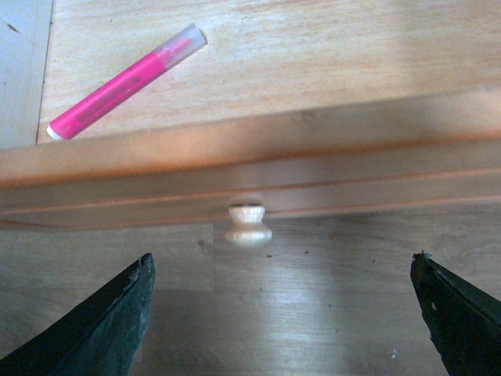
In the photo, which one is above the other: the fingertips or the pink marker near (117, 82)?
the pink marker near (117, 82)
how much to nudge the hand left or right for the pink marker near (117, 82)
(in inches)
left: 4.1 inches
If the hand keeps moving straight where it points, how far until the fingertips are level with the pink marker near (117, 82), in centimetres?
15.3 centimetres
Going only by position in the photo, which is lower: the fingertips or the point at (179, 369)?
the point at (179, 369)
